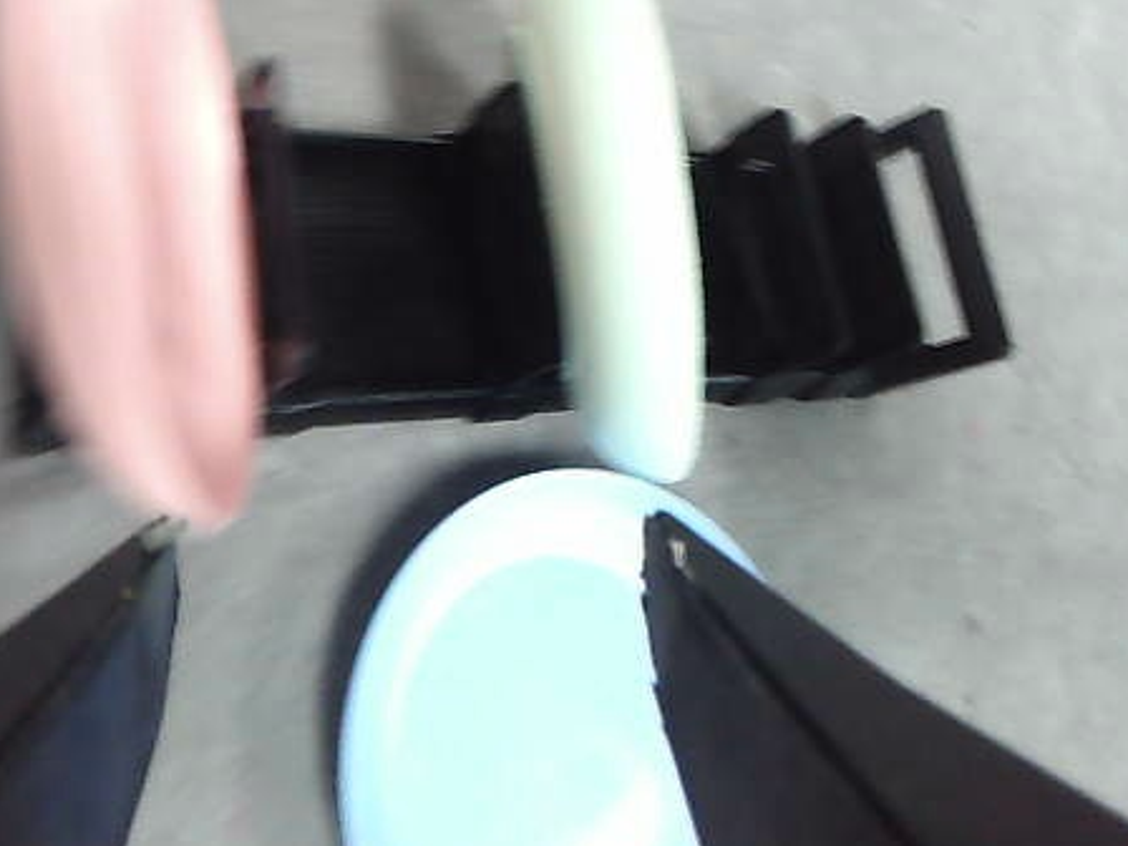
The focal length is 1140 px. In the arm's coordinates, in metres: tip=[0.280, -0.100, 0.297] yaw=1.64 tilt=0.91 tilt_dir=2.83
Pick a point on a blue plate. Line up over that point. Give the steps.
Blue plate: at (519, 683)
Spot straight below the gripper: (27, 745)
Error right in the image ≈ 0.169 m
Error up in the image ≈ 0.024 m
Image right, in the arm's axes = (cos(yaw), sin(yaw)) = (cos(1.64), sin(1.64)) = (-0.069, 0.998)
Image up, in the arm's axes = (-sin(yaw), cos(yaw)) = (-0.998, -0.069)
Move = error right * image right + error up * image up = 0.169 * (-0.069, 0.998) + 0.024 * (-0.998, -0.069) = (-0.036, 0.167) m
Goal = tip + move = (0.280, -0.100) + (-0.036, 0.167) = (0.244, 0.067) m
Distance to move = sqrt((-0.036)^2 + 0.167^2) = 0.171 m
Lined up to begin with (within 0.02 m)? 0.171 >= 0.02, so no
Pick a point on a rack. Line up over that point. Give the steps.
Rack: at (371, 265)
Spot straight below the gripper: (27, 745)
Error right in the image ≈ 0.101 m
Error up in the image ≈ 0.173 m
Image right, in the arm's axes = (cos(yaw), sin(yaw)) = (cos(1.64), sin(1.64)) = (-0.069, 0.998)
Image up, in the arm's axes = (-sin(yaw), cos(yaw)) = (-0.998, -0.069)
Move = error right * image right + error up * image up = 0.101 * (-0.069, 0.998) + 0.173 * (-0.998, -0.069) = (-0.180, 0.089) m
Goal = tip + move = (0.280, -0.100) + (-0.180, 0.089) = (0.100, -0.011) m
Distance to move = sqrt((-0.180)^2 + 0.089^2) = 0.201 m
Lined up to begin with (within 0.02 m)? 0.201 >= 0.02, so no
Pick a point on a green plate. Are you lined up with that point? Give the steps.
Green plate: at (618, 164)
Spot straight below the gripper: (27, 745)
Error right in the image ≈ 0.110 m
Error up in the image ≈ 0.137 m
Image right, in the arm's axes = (cos(yaw), sin(yaw)) = (cos(1.64), sin(1.64)) = (-0.069, 0.998)
Image up, in the arm's axes = (-sin(yaw), cos(yaw)) = (-0.998, -0.069)
Move = error right * image right + error up * image up = 0.110 * (-0.069, 0.998) + 0.137 * (-0.998, -0.069) = (-0.144, 0.100) m
Goal = tip + move = (0.280, -0.100) + (-0.144, 0.100) = (0.136, 0.000) m
Distance to move = sqrt((-0.144)^2 + 0.100^2) = 0.175 m
Lined up (within 0.02 m)? 0.175 >= 0.02, so no
